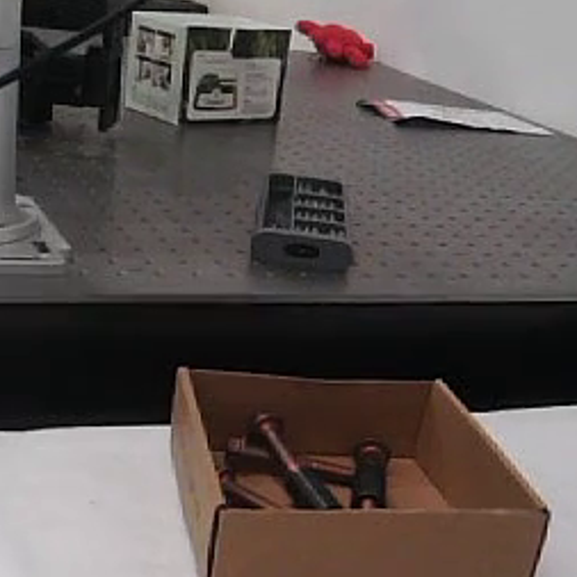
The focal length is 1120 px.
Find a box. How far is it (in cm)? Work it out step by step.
Position in the image: (363, 553)
Edge pixels: (179, 484), (545, 504)
Apparent size = √((545 - 179)² + (504 - 484)²) = 367 px
Real size ≈ 16.8 cm
Depth = focal length · real size / apparent size = 1120 · 16.8 / 367 = 51.3 cm
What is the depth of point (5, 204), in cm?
70.4
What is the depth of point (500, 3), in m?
1.457
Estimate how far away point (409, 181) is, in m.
1.039
